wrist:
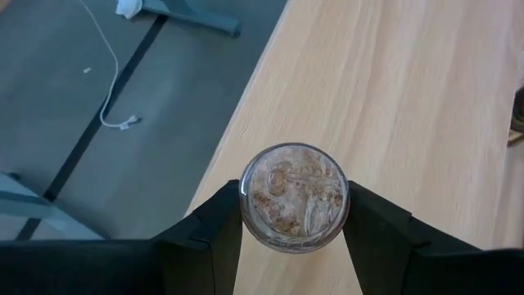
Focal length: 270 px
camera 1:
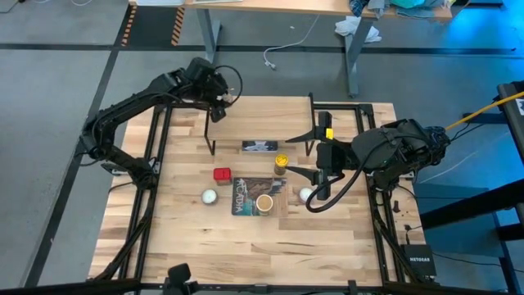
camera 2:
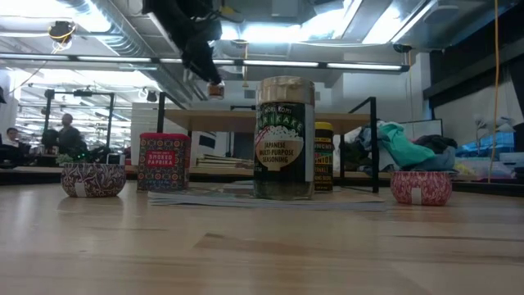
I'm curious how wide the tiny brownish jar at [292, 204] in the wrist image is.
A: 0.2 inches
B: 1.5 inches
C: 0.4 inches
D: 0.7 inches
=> B
